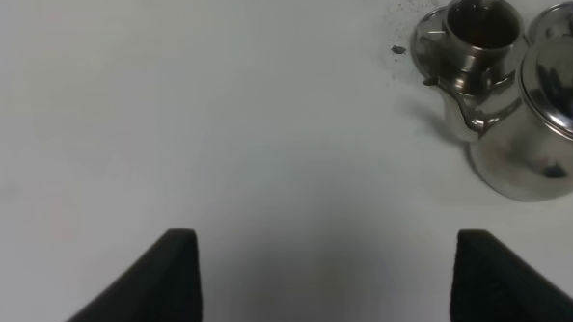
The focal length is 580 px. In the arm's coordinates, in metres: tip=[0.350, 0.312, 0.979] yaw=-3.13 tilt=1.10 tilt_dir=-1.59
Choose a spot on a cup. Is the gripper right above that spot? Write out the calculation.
Cup: pixel (479, 28)
Where the gripper would land: below the picture
Error right in the picture: about 0.136 m
Error up in the picture: about 0.275 m
Picture right, in the arm's axes = (cos(yaw), sin(yaw)) = (cos(-3.13), sin(-3.13)) = (-1.000, -0.012)
Picture up, in the arm's axes = (-sin(yaw), cos(yaw)) = (0.012, -1.000)
Move = error right * picture right + error up * picture up = 0.136 * (-1.000, -0.012) + 0.275 * (0.012, -1.000) = (-0.133, -0.277) m
Target = tip + move = (0.350, 0.312) + (-0.133, -0.277) = (0.217, 0.035) m
Distance to move = sqrt((-0.133)^2 + (-0.277)^2) = 0.307 m
Lined up (within 0.02 m)? 0.307 >= 0.02, so no
